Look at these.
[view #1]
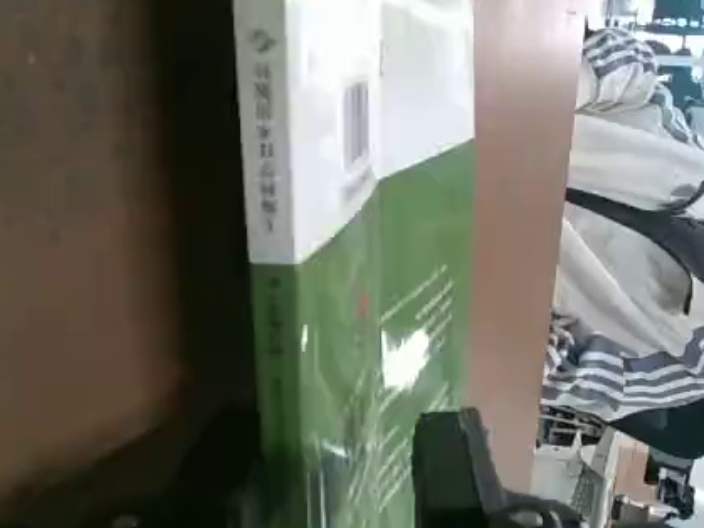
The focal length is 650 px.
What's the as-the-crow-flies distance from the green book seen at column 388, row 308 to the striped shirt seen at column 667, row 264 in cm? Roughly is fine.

78 cm.

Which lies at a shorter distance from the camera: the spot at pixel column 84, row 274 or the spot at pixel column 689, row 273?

The spot at pixel column 84, row 274.

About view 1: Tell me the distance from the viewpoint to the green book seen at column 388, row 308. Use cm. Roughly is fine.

20 cm.

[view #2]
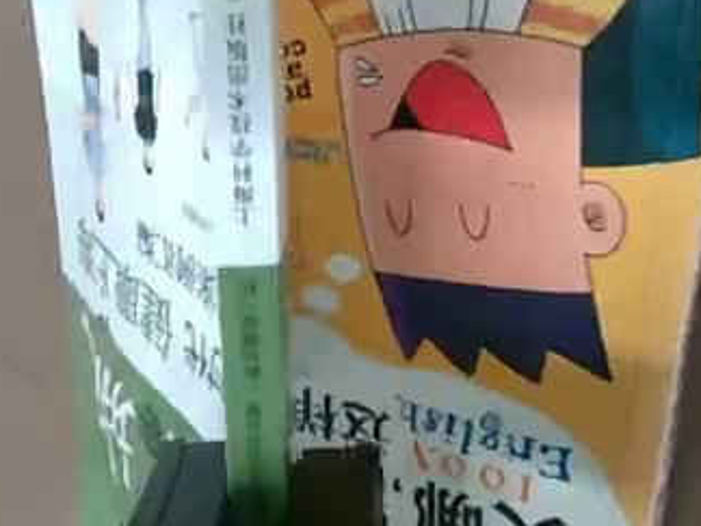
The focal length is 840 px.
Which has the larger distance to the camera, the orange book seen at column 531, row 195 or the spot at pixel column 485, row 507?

The spot at pixel column 485, row 507.

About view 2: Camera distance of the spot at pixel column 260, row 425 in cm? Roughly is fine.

12 cm.

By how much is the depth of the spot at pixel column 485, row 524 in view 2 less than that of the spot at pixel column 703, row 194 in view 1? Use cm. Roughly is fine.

67 cm.

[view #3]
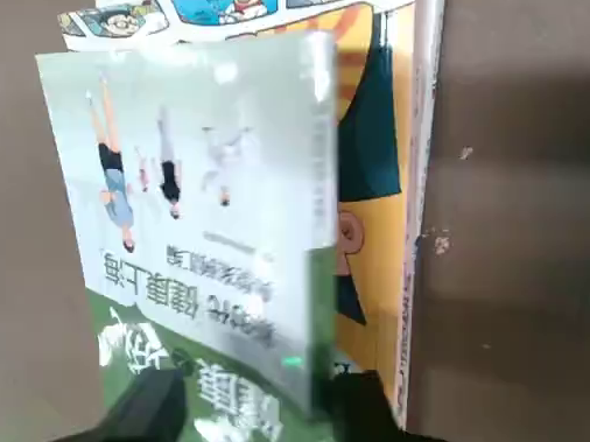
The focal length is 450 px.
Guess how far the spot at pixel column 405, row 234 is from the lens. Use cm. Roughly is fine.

17 cm.

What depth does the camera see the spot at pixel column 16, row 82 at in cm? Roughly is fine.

30 cm.

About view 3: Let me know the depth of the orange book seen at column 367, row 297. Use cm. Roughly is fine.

18 cm.

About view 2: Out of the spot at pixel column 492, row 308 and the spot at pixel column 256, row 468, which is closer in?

The spot at pixel column 256, row 468.

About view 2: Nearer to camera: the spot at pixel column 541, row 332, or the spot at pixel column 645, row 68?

The spot at pixel column 645, row 68.

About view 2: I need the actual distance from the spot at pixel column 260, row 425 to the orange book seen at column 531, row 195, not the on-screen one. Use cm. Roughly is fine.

10 cm.

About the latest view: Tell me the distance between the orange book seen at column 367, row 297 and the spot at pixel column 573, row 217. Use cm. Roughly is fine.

8 cm.

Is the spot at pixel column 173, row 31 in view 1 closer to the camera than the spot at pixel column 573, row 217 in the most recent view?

Yes.

